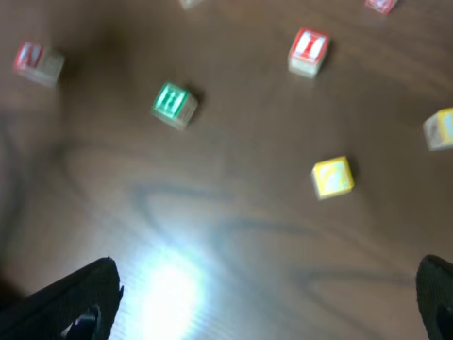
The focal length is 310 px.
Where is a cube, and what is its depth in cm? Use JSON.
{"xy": [310, 43], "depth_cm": 30.2}
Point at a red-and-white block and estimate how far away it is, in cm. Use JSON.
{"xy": [38, 60], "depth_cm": 33.6}
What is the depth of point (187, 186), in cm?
32.6
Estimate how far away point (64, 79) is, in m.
0.361
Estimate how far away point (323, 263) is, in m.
0.299
